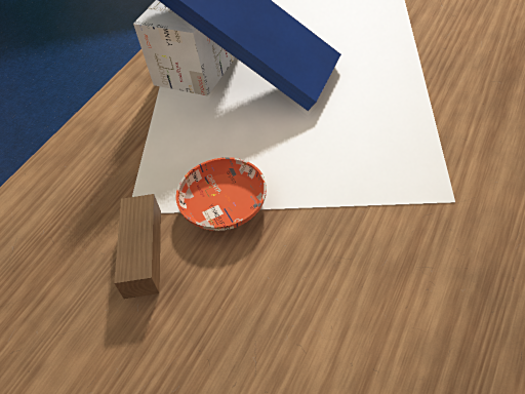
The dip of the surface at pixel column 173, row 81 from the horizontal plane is 90°.
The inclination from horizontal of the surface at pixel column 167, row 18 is 0°.
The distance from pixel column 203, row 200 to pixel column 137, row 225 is 7 centimeters.
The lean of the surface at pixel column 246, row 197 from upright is 90°.
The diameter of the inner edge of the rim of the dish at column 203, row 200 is 8 centimeters.
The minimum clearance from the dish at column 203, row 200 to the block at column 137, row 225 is 2 centimeters.
